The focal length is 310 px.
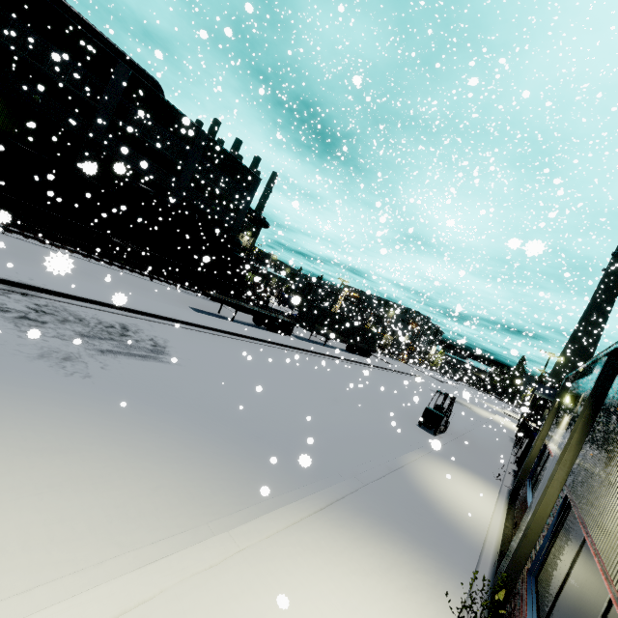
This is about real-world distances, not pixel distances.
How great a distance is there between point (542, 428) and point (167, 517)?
13.5 m

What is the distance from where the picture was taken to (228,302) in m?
22.9

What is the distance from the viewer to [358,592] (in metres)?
4.41

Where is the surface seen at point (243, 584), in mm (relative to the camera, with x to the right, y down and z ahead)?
(-798, 3374, 3781)

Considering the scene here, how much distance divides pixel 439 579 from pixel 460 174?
1238cm

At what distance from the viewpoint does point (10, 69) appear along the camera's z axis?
2130 centimetres

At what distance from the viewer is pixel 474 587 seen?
5.87 m

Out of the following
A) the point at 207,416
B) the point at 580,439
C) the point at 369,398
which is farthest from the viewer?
the point at 369,398

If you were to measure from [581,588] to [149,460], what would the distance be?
6179 millimetres

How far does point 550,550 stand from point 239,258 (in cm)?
3277

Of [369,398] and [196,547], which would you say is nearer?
[196,547]

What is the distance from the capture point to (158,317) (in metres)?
14.5

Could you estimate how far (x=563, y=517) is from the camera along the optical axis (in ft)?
16.5

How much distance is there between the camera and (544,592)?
14.5ft

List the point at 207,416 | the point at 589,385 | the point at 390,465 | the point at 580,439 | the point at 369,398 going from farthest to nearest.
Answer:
the point at 369,398
the point at 390,465
the point at 207,416
the point at 589,385
the point at 580,439

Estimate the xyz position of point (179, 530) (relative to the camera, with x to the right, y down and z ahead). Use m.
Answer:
(-1.85, 3.16, 4.41)

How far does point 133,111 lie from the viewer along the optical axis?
2717cm

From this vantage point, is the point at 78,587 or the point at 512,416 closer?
the point at 78,587

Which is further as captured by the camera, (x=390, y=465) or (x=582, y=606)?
(x=390, y=465)

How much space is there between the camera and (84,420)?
5.75 m

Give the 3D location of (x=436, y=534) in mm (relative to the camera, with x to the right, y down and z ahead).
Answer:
(2806, 4945, 6777)

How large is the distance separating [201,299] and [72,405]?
2103cm

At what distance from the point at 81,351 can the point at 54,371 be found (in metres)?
1.58
